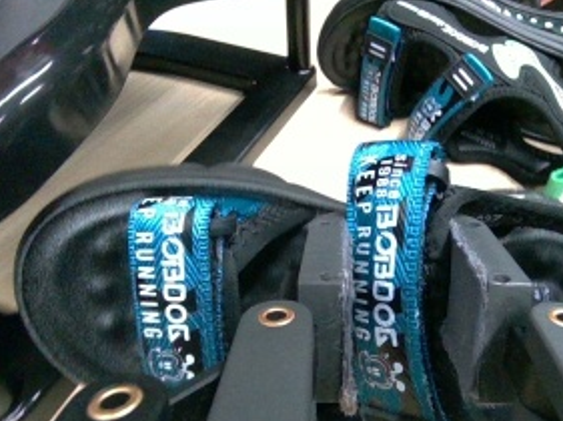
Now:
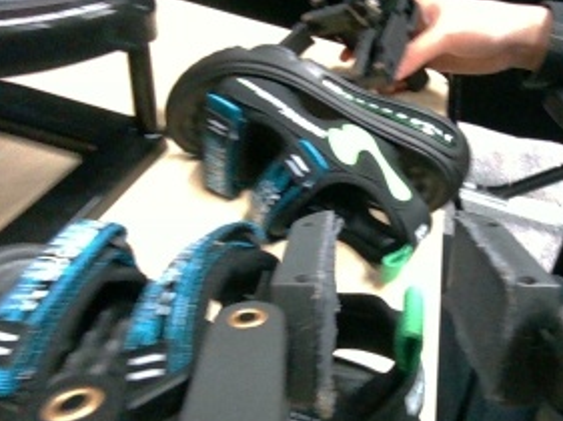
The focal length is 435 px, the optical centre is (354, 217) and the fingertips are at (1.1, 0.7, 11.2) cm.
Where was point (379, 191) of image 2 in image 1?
[546, 105]
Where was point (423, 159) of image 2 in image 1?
out of view
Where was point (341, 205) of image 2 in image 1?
[492, 132]
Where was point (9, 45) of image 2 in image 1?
out of view
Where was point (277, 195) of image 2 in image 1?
[440, 111]
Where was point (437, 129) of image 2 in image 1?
out of view
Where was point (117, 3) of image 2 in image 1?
out of view
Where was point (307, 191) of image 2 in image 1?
[470, 106]
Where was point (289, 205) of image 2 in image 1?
[451, 121]
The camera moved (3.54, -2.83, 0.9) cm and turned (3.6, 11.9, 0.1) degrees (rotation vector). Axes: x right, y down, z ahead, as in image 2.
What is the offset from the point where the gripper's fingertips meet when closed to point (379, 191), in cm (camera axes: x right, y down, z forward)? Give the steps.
In image 1: (546, 105)
Lens distortion: small
Without the rotation = (546, 105) rotated by (-3.6, -11.9, -0.1) degrees = (444, 140)
Shift in x = 444 − 379 = 65 px
Pixels from centre = 444 − 354 = 90 px
Depth = (focal length × move right − pixels from centre × move ahead) ÷ shift = (435 × 3.54 − 90 × 0.9) ÷ 65 = (1539.9 − 81) ÷ 65 = 1458.9 ÷ 65 = 22.4 cm
Right of the camera = (x − centre x) × depth ÷ focal length = (379 − 354) × 22.4 ÷ 435 = 1.3 cm
Down from the camera = (y − centre y) × depth ÷ focal length = (191 − 217) × 22.4 ÷ 435 = -1.3 cm
Offset = (right, down, depth) − fingertips = (1.3, -1.3, 22.4) − (1.1, 0.7, 11.2) = (0.2, -2.0, 11.2) cm
Would closing now pinch that exact spot? no
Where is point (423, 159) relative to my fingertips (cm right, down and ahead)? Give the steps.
In image 1: out of view, so can't triangulate
Estimated depth ≈ 24.8 cm
Right of the camera = (x − centre x) × depth ÷ focal length = (423 − 354) × 24.8 ÷ 435 = 3.9 cm
Down from the camera = (y − centre y) × depth ÷ focal length = (159 − 217) × 24.8 ÷ 435 = -3.3 cm
Offset = (right, down, depth) − fingertips = (3.9, -3.3, 24.8) − (1.1, 0.7, 11.2) = (2.8, -4.0, 13.6) cm
Would closing now pinch that exact spot? no
